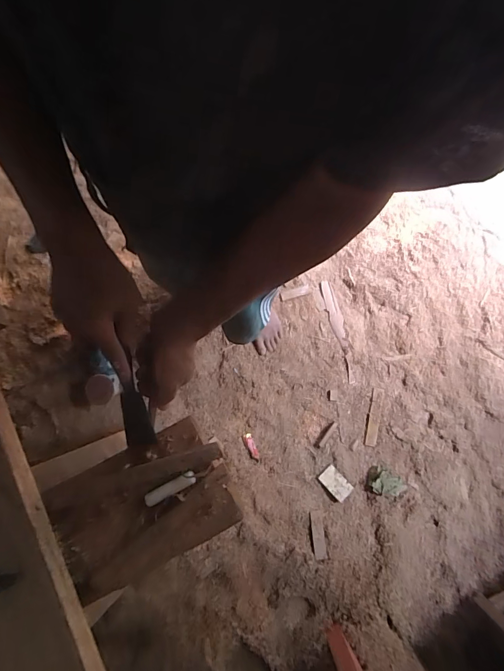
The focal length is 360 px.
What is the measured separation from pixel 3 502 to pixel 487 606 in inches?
43.70

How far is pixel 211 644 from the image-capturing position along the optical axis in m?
0.916

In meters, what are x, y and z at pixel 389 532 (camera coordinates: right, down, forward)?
(0.383, 0.550, 1.008)

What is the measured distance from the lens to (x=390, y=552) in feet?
3.184

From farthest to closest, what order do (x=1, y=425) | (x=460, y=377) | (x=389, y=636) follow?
(x=460, y=377) → (x=389, y=636) → (x=1, y=425)

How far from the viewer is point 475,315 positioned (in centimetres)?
121.3

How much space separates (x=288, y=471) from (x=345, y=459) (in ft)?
0.582

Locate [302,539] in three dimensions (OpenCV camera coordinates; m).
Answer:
(0.140, 0.563, 0.997)

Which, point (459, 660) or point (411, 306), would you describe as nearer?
point (459, 660)

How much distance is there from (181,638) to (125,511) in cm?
68.5

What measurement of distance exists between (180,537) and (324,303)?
0.944 m

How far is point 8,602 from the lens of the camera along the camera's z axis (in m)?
0.406

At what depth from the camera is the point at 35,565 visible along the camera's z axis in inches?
16.42

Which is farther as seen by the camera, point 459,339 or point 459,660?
point 459,339

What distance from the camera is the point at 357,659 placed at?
0.813 m

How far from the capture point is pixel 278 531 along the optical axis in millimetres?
1007

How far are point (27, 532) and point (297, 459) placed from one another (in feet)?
2.644

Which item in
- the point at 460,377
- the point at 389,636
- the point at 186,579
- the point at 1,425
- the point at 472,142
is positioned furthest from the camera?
the point at 460,377

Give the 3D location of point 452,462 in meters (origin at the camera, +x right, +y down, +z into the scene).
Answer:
(0.606, 0.383, 1.090)

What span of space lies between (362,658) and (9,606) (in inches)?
30.96

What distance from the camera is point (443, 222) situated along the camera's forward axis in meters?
1.286

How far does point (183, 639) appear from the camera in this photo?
90.9 cm

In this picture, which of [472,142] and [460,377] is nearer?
[472,142]
